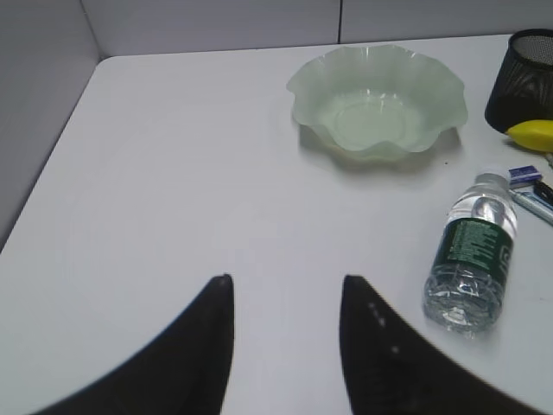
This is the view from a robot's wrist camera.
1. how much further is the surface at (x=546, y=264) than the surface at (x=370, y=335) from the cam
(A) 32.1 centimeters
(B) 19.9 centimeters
A
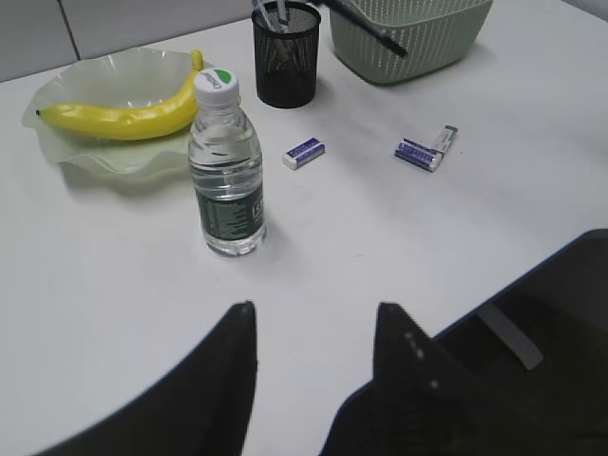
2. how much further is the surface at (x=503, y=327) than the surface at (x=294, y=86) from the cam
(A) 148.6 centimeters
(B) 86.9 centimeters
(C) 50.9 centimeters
C
